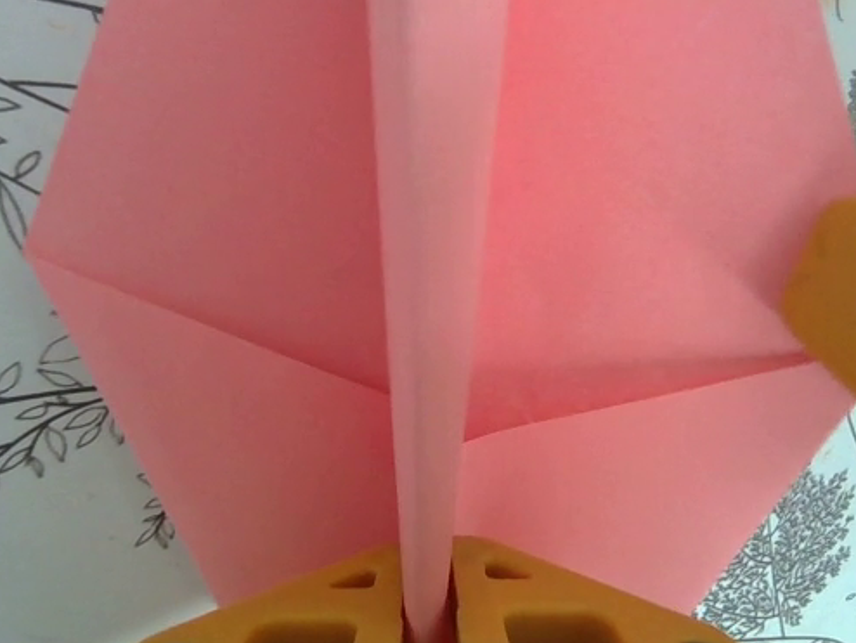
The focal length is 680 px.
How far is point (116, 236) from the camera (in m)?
0.08
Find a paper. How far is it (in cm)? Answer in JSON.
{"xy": [595, 266], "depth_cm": 8.5}
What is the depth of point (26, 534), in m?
0.08
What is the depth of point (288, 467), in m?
0.09
